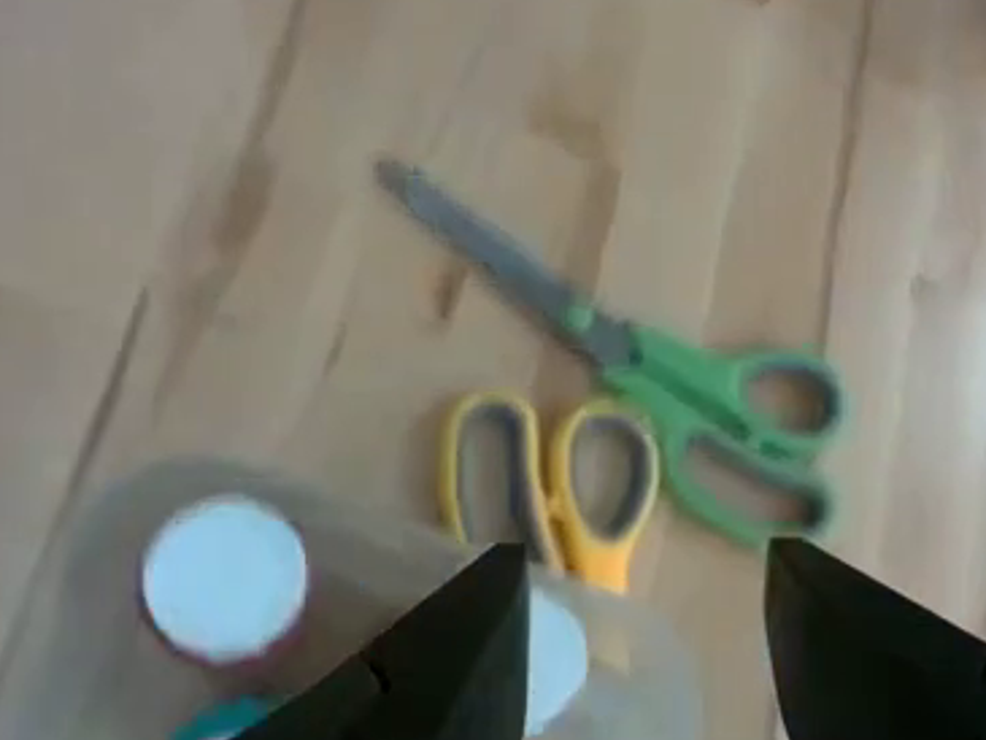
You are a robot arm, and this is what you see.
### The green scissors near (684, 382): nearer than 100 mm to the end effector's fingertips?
No

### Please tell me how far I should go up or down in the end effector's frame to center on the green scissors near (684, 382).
Down by 3.3 cm

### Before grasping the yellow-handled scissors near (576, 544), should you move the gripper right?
No

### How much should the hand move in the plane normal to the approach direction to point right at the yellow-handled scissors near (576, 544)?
Left by 1.2 cm, down by 7.4 cm

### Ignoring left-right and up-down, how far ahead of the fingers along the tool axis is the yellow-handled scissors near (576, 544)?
Roughly 15.5 cm

